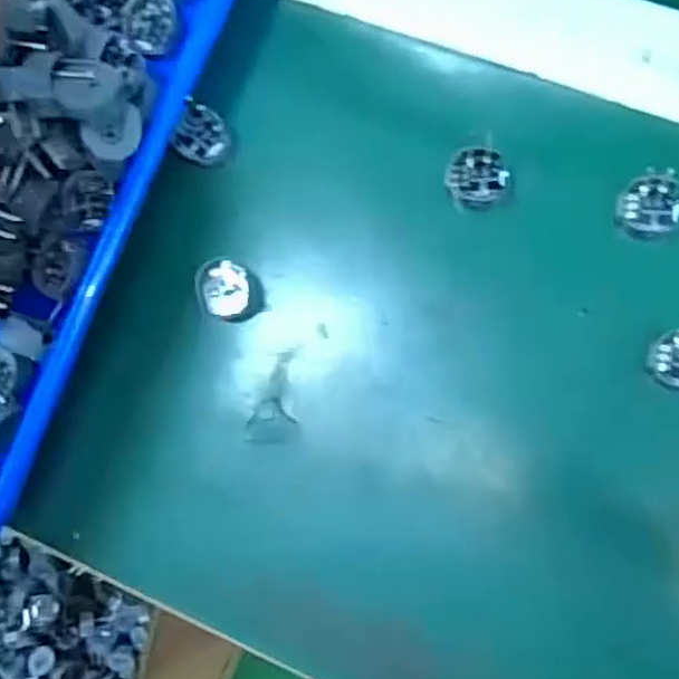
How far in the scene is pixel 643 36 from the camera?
357 mm

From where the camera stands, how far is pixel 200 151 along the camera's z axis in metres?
0.397

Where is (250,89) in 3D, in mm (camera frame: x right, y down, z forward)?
(-42, -121, 403)

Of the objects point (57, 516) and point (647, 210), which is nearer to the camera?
point (647, 210)

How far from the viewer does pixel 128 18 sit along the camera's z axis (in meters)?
0.414

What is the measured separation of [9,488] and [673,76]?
0.357m

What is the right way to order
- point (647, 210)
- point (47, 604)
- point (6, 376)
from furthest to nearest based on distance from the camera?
1. point (47, 604)
2. point (6, 376)
3. point (647, 210)

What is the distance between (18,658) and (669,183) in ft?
2.527

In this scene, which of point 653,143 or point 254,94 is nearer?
point 653,143

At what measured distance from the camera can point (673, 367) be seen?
0.323 m

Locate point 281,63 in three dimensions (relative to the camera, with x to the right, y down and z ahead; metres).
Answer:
(-0.027, -0.133, 0.401)

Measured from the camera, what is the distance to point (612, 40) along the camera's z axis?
364mm

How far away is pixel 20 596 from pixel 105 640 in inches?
3.80

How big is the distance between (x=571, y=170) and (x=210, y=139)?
17.3 centimetres

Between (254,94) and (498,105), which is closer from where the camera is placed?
(498,105)

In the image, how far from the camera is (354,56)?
39.1 cm

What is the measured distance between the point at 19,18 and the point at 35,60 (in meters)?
0.018

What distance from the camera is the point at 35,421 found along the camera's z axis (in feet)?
1.220

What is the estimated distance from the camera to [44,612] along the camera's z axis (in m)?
0.804

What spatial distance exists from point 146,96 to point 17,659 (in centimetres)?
64.9

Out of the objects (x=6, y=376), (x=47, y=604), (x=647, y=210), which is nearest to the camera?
(x=647, y=210)

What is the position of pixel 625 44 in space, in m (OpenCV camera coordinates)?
(0.132, -0.134, 0.361)

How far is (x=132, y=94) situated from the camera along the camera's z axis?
0.386 metres
